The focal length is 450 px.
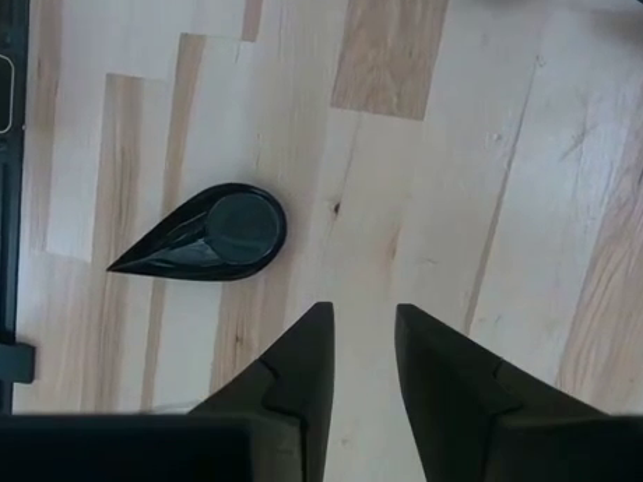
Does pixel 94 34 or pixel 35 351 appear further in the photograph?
pixel 35 351

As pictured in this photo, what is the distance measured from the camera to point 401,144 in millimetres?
219

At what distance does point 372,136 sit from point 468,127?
0.045 metres

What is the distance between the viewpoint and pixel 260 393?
0.062 m

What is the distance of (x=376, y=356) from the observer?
0.774 feet

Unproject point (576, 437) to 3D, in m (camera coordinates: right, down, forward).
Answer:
(0.024, 0.018, 0.042)

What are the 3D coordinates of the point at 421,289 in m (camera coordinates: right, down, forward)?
(0.050, 0.025, 0.225)

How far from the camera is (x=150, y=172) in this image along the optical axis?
0.256 meters

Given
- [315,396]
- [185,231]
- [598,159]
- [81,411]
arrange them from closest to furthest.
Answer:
[315,396], [598,159], [185,231], [81,411]

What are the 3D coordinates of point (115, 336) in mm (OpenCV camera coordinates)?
(-128, 59, 278)

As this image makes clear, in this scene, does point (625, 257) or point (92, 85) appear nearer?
point (625, 257)

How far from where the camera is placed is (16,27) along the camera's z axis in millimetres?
262

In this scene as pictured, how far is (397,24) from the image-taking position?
0.696 ft

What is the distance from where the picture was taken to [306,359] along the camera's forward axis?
0.073 m

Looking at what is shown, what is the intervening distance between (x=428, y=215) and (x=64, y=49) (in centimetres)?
22.7

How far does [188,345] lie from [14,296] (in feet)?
0.425

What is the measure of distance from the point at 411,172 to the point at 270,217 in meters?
0.075

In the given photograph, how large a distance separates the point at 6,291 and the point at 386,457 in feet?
0.866

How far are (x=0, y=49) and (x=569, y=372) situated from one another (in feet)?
1.135

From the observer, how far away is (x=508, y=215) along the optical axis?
0.211 metres

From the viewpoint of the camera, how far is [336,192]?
23.0 cm

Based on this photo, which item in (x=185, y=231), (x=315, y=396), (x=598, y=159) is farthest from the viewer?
(x=185, y=231)
